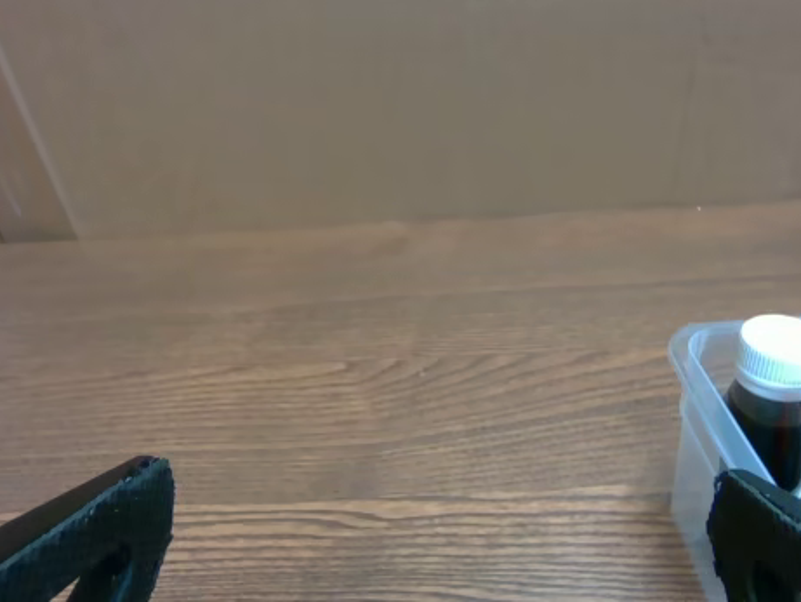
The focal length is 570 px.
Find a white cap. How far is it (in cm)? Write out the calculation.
Location: (782, 343)
Edges: (777, 401), (787, 318)
Size in the image = √((787 - 777)² + (401 - 318)²) = 84 px
Actual size ≈ 3.2 cm
Depth = focal length · actual size / size in the image = 570 · 3.2 / 84 = 21.7 cm
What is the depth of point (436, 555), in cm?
26.8
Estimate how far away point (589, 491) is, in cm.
29.4
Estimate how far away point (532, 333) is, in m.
0.42
